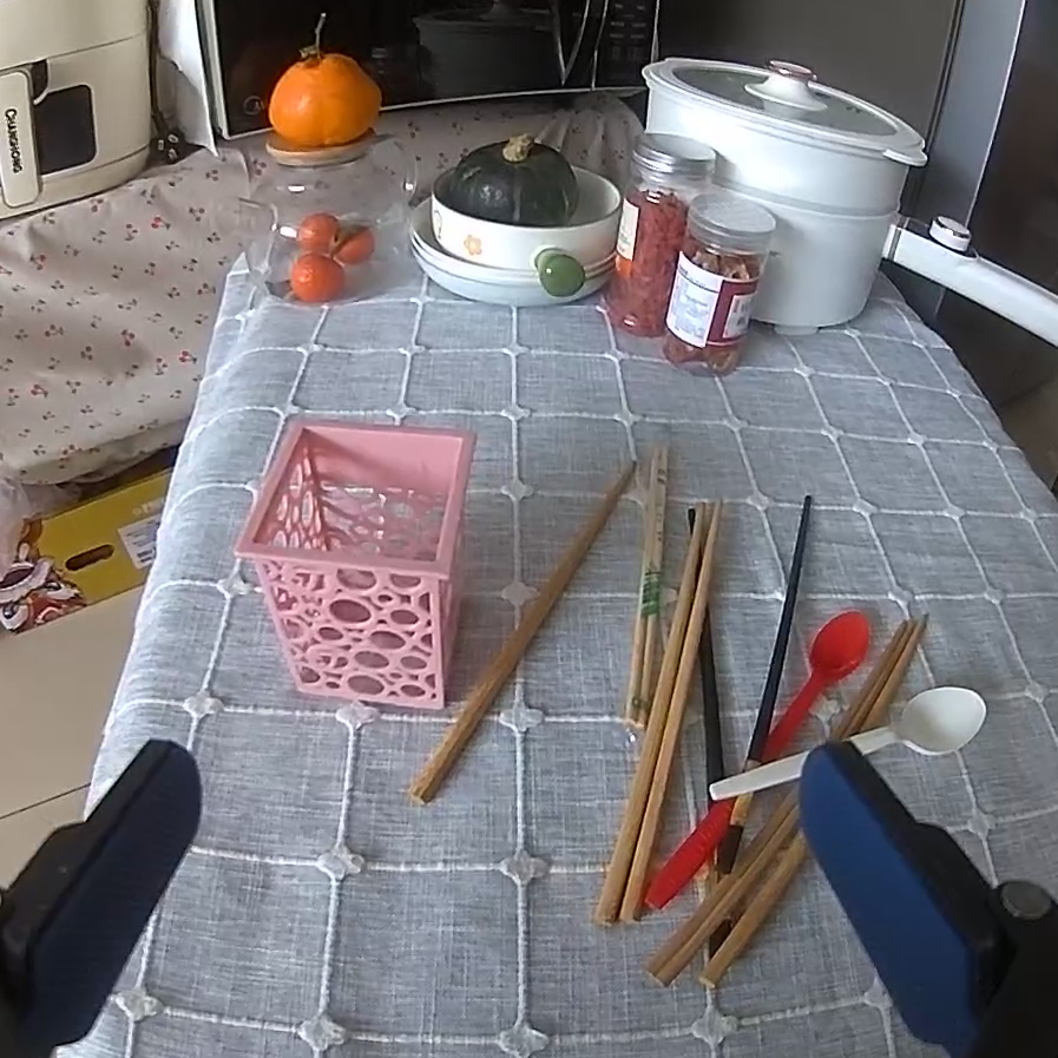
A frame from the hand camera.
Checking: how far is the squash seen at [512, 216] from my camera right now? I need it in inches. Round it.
19 in
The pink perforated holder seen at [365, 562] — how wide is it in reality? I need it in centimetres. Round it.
8 cm
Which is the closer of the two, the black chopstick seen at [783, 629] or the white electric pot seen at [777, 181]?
The black chopstick
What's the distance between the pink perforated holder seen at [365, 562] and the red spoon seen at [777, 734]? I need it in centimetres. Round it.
19 cm
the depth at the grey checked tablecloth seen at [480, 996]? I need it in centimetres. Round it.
23 cm
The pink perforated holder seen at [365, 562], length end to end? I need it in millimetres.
121 mm
